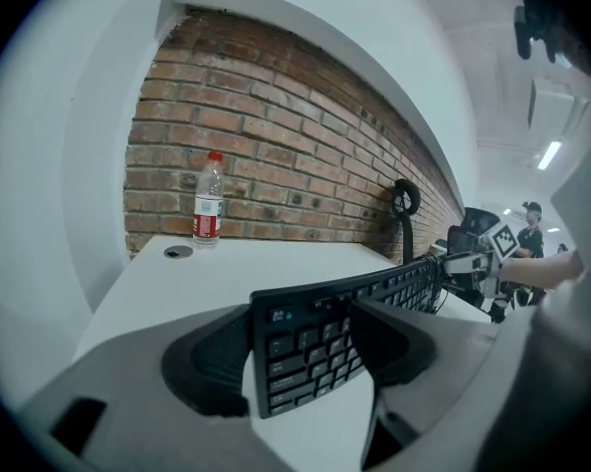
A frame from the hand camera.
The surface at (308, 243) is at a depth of 55 cm.
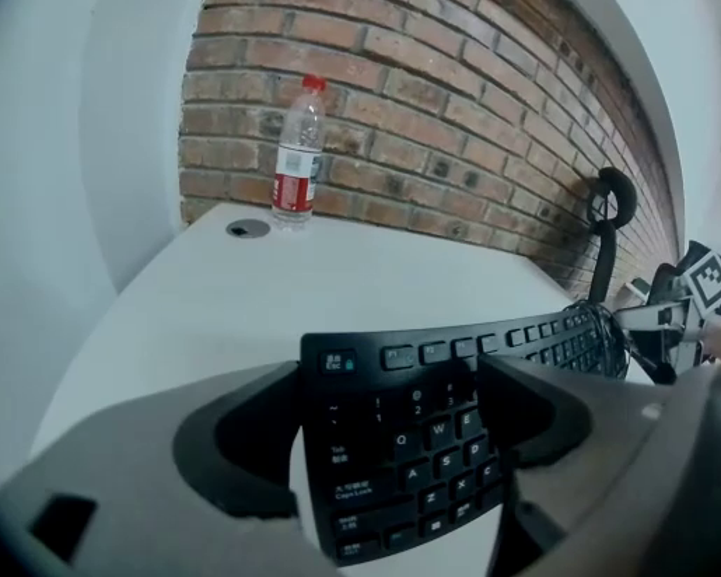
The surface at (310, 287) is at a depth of 24 cm.
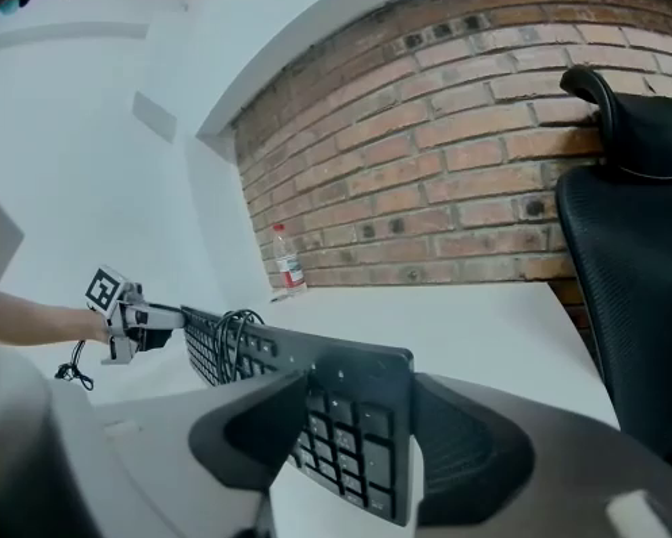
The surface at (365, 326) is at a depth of 35 cm.
